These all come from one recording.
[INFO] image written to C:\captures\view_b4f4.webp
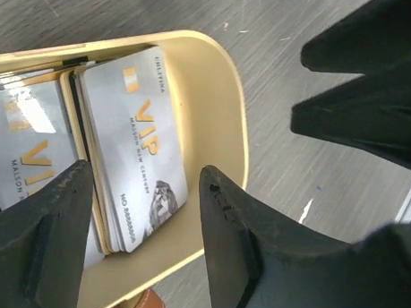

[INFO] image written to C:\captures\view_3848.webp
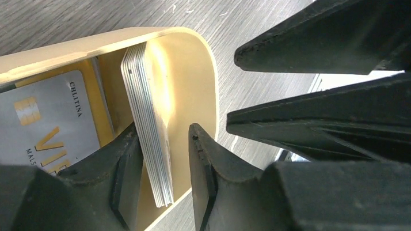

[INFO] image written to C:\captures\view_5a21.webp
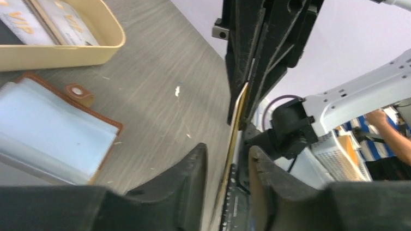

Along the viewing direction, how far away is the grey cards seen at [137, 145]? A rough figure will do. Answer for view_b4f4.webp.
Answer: 179mm
